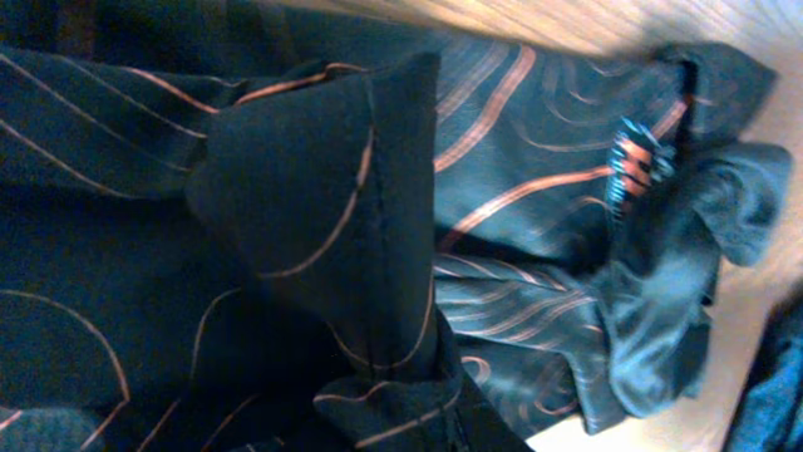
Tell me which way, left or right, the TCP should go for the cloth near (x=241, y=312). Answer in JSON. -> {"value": "left"}
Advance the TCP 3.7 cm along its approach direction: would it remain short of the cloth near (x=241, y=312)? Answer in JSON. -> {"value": false}
